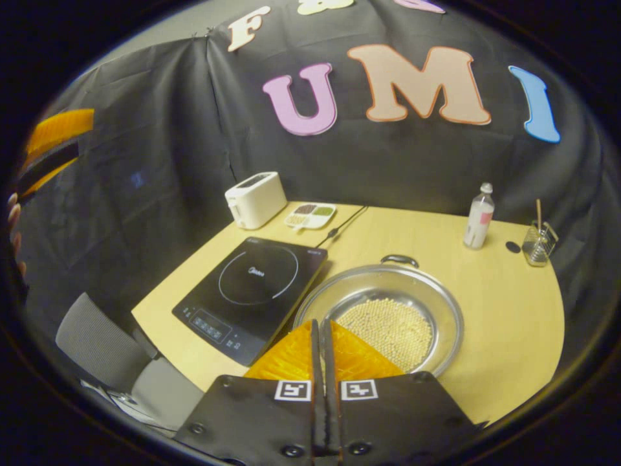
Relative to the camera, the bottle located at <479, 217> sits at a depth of 15.6 inches.
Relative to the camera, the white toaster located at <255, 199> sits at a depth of 27.0 inches.
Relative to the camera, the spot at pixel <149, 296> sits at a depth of 19.6 inches.
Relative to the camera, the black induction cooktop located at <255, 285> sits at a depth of 16.7 inches.
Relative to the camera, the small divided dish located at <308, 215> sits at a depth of 29.4 inches.
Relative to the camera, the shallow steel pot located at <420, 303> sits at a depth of 13.4 inches.
